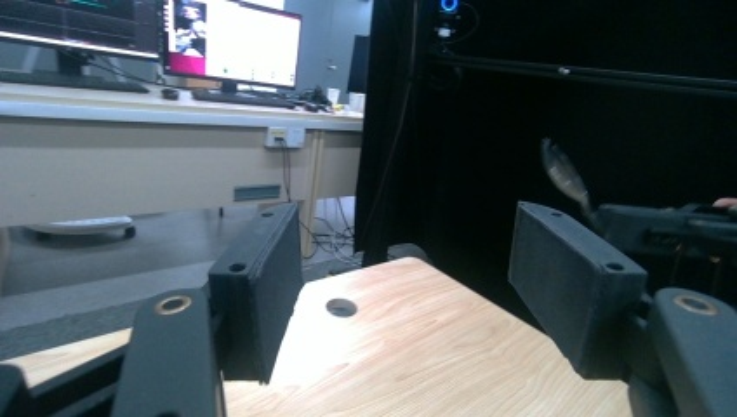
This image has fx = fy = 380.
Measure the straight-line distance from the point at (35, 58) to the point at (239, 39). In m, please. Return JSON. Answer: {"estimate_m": 0.79}
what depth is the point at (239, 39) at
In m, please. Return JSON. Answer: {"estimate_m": 1.66}
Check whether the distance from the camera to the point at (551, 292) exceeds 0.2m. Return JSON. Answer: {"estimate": false}
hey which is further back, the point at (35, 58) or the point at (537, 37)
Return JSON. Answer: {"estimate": "point at (35, 58)"}
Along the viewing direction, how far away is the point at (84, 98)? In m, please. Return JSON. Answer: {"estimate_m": 1.18}
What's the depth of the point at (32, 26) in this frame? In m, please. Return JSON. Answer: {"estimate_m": 1.29}
